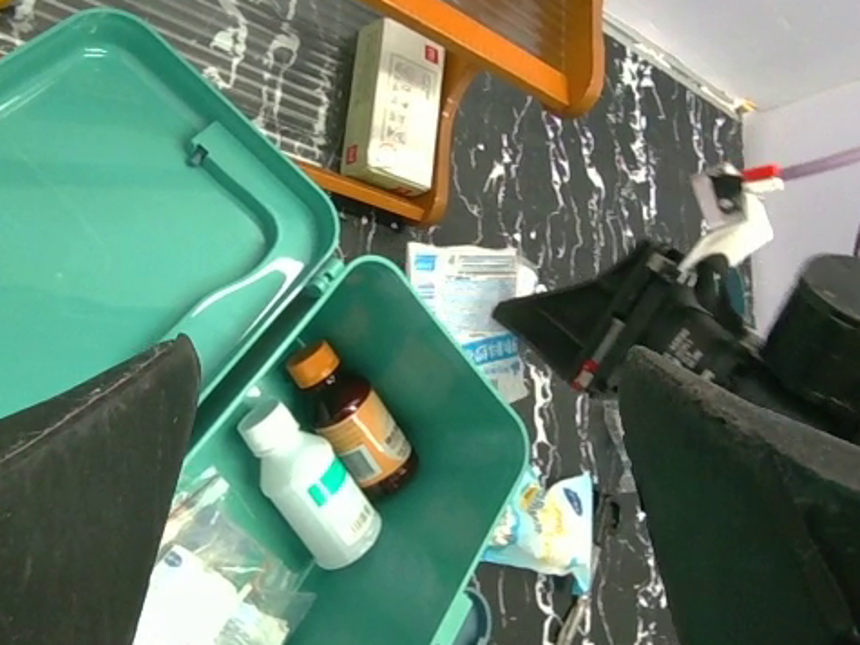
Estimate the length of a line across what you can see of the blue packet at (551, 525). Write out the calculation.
Real size ≈ 7.8 cm
Edges: (536, 571), (568, 478)
Size in pixels = √((568 − 536)² + (571 − 478)²) = 98 px
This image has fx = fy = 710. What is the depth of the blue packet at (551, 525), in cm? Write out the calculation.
Depth = focal length × real size / size in pixels = 710 × 7.8 / 98 = 56.5 cm
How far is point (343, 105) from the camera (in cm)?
51.1
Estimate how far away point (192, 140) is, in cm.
33.8
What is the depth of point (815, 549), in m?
0.075
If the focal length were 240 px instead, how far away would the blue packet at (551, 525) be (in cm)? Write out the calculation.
Depth = focal length × real size / size in pixels = 240 × 7.8 / 98 = 19.1 cm
